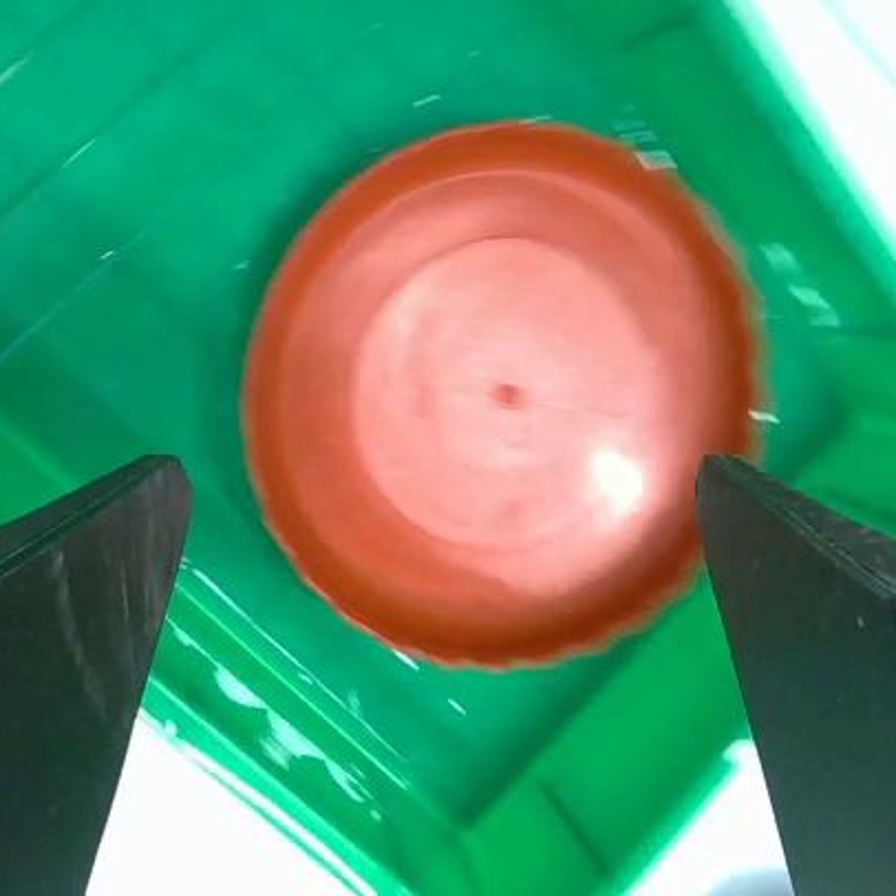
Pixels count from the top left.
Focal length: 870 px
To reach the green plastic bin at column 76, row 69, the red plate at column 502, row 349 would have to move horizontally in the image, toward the left.
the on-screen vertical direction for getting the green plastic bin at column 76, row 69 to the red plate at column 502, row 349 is down
